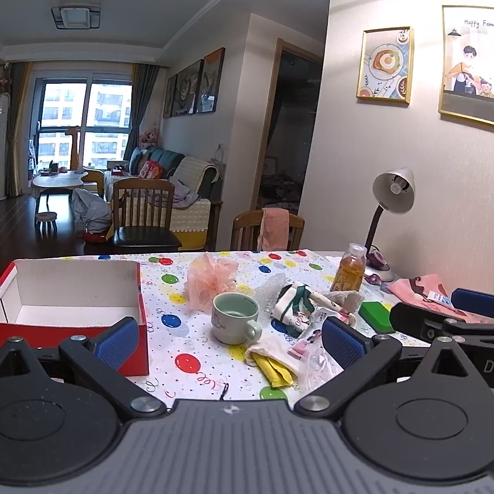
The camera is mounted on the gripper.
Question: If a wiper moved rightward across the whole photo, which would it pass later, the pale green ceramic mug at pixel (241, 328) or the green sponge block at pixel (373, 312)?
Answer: the green sponge block

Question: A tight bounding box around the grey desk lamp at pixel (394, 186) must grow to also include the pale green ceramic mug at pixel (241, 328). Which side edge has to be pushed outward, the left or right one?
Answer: left

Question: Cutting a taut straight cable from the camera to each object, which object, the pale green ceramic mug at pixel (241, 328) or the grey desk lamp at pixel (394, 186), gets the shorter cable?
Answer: the pale green ceramic mug

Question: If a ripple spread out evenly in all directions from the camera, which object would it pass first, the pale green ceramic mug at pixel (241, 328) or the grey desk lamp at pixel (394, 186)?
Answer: the pale green ceramic mug

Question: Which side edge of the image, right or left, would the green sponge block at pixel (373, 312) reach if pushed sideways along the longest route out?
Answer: left

